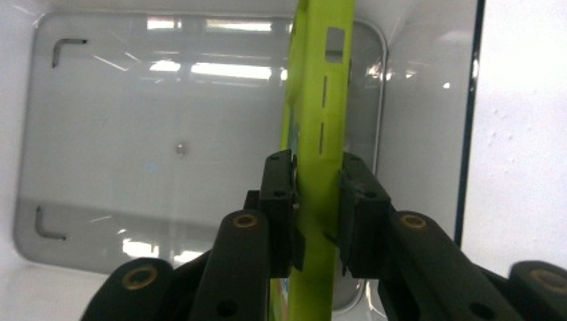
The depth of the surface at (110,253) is 18.1 cm.
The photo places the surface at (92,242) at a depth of 18.2 cm.
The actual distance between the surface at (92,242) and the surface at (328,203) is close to 16.8 cm.
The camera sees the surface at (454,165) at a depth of 15.6 cm.
